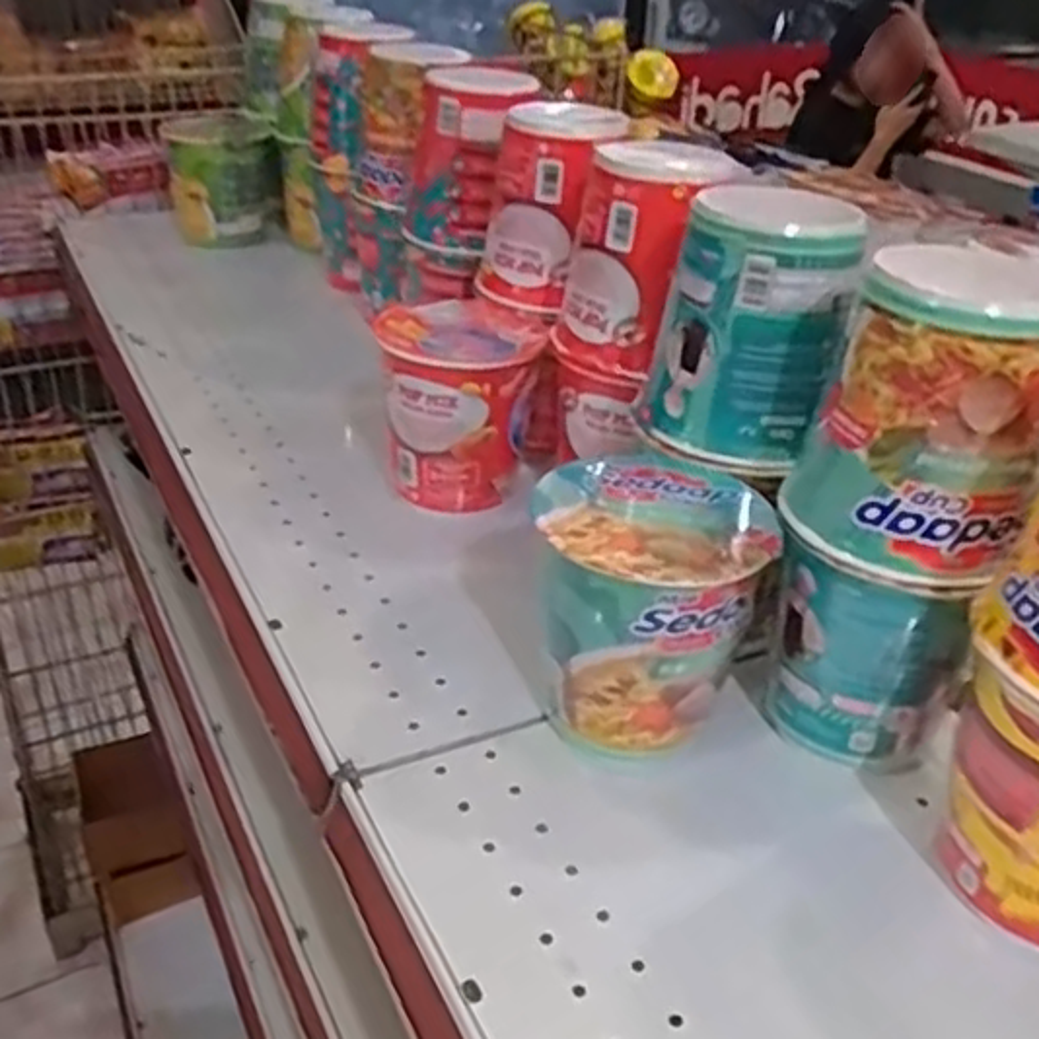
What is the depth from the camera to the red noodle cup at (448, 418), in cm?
66.5
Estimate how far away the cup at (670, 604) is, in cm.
50.0
